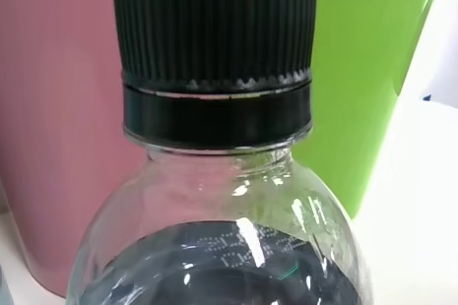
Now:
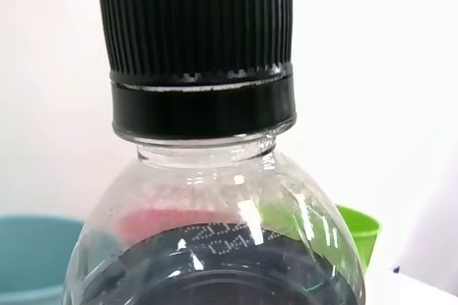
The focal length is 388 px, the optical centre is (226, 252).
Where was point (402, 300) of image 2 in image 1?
[439, 126]
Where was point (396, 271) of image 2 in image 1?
[426, 99]
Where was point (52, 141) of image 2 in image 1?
out of view
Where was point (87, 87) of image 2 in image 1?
out of view
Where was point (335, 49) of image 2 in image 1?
out of view
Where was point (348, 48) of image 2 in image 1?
out of view
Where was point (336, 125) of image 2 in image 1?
out of view
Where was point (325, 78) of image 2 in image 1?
out of view
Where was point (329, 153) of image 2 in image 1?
out of view
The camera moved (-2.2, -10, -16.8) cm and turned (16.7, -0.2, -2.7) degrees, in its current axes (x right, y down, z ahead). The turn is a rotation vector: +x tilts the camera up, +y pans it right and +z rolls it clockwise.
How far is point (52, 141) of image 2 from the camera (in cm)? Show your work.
Same point in image 1: out of view, so can't triangulate
Depth ≈ 36.8 cm
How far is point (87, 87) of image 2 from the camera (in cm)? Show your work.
Same point in image 1: out of view, so can't triangulate
Depth ≈ 36.9 cm
